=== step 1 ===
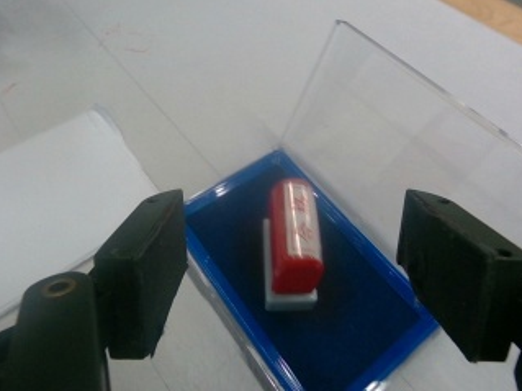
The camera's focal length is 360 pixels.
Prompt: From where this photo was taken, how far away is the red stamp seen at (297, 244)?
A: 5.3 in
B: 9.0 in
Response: A

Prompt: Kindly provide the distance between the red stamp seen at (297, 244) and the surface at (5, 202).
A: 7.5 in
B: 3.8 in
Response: A

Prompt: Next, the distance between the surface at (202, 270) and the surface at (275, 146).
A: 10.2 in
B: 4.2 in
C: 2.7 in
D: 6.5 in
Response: B

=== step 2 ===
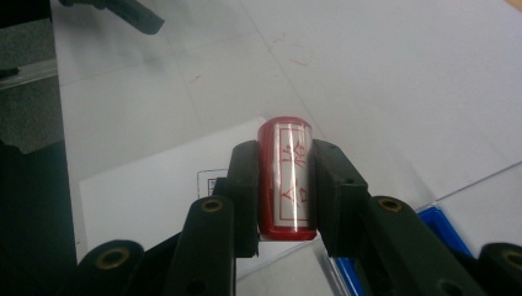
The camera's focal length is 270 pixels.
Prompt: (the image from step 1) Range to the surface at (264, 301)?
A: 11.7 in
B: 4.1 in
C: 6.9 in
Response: C

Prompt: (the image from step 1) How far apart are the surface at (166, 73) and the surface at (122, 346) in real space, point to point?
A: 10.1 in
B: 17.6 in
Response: A

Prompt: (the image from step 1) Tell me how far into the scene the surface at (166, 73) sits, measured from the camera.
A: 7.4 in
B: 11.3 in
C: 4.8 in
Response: B

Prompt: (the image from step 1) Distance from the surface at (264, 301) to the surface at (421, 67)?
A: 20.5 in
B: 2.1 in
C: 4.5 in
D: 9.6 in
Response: D

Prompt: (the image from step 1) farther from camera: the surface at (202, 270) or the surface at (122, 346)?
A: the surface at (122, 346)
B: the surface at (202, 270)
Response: B

